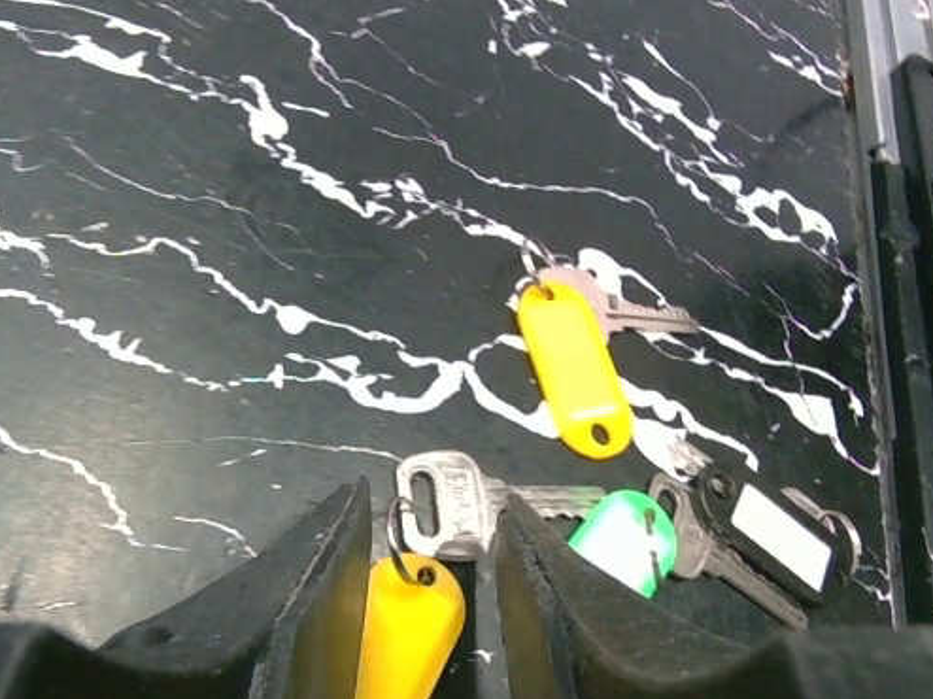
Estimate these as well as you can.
Input: Does moving the silver key at pixel [452, 503] leftward, as the camera sees it, eat into the gap between it and the green-headed key at pixel [622, 535]?
(A) no
(B) yes
Output: A
Input: If y grows downward from the top of the photo, does the silver key at pixel [452, 503] have a bigger y than the yellow-orange tag at pixel [401, 656]?
(A) yes
(B) no
Output: B
Input: Turn this picture upside down. Is the green-headed key at pixel [622, 535] then on the left or right of the silver key at pixel [452, 503]?
(A) left
(B) right
Output: A
Input: In a photo editor, should I drag the yellow-orange tag at pixel [401, 656] right or left to bring it horizontally closer to the white-tagged key at pixel [782, 535]?
(A) left
(B) right
Output: B
Input: If you cropped rows off the bottom of the photo one at a time, which of the green-headed key at pixel [622, 535] or the yellow-orange tag at pixel [401, 656] would disappear first?
(A) the yellow-orange tag
(B) the green-headed key
Output: A
Input: If a divider were set up midway between the yellow-orange tag at pixel [401, 656] and the white-tagged key at pixel [782, 535], which compartment would the white-tagged key at pixel [782, 535] end up in, from the camera's view: left or right?
(A) left
(B) right
Output: B
